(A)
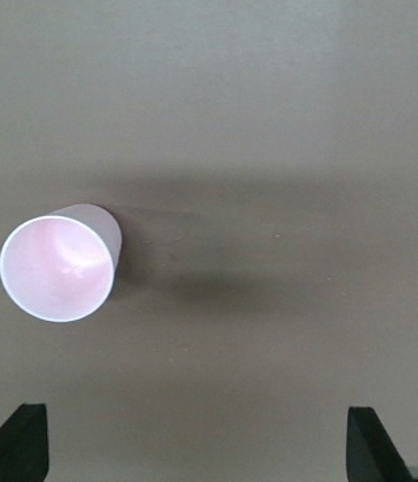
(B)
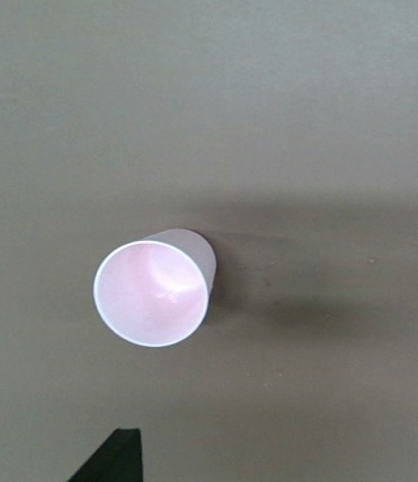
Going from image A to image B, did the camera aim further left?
yes
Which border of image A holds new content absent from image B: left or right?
right
